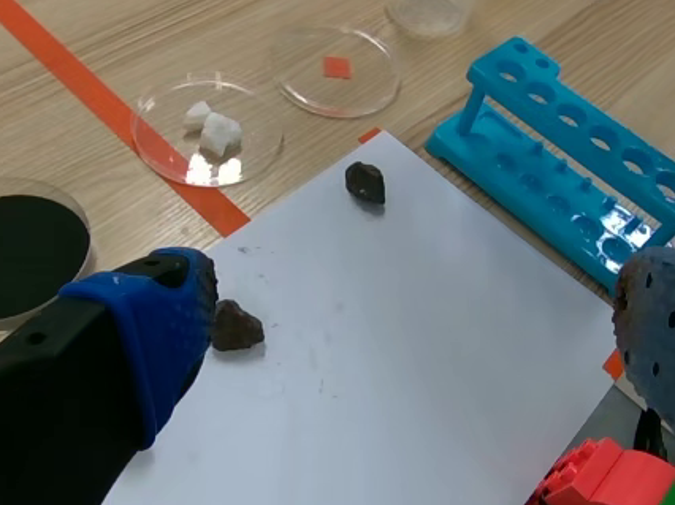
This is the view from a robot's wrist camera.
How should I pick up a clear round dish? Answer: Hold it gently by the rim and keep it level so nothing slides out.
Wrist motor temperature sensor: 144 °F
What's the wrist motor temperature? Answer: 144 °F
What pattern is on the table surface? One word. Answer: Woodgrain
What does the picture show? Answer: A wooden table with a white sheet holding two dark rocks, clear dishes with small items in them, a blue test tube rack and parts of a gripper at the edges.
Depth of pixel 618,252 from the viewer? No need to be exact. Answer: 37 cm
What's the depth to the dark rock near 235,328? No need to be exact. Answer: 31 cm
